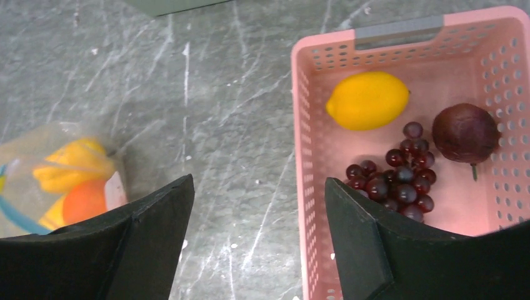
Q: On which side should I place a label so it stays clear of the orange ball, right or left?
A: Right
Q: If the gripper ignored the item closer to the image's top edge, which of the orange ball or the lemon would it pick?
A: The orange ball
Q: If the lemon is dragged toward the orange ball, which side of the lemon trails, left or right?
A: Right
Q: From which side should air be blown at the pink basket at pixel (x=466, y=67) to move it toward the photo's middle, right or left?
A: Right
Q: Viewed upside down, would the dark round fruit at pixel (x=413, y=129) look higher in the photo than the orange ball?
A: No
Q: Swinging the camera left or right would put the lemon farther from the centre of view. Which is it?
A: Left
